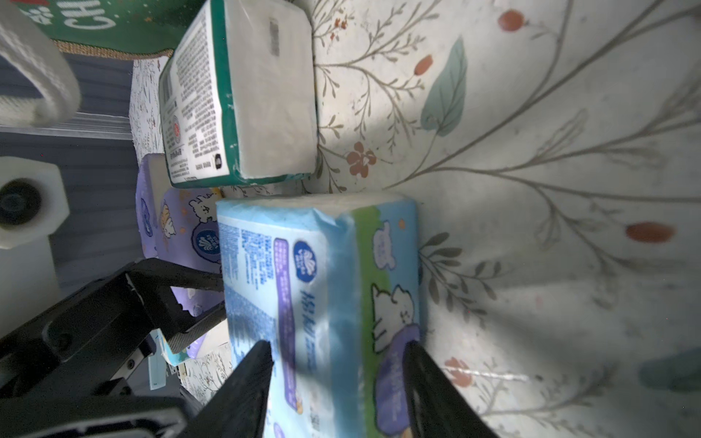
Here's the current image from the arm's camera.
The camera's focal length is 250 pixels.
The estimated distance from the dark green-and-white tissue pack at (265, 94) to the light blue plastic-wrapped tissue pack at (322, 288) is 3.8 inches.
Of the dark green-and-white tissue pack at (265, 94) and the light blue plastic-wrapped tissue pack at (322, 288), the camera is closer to the light blue plastic-wrapped tissue pack.
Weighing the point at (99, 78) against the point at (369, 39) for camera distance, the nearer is the point at (369, 39).
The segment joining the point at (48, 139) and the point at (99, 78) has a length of 9.0 inches.
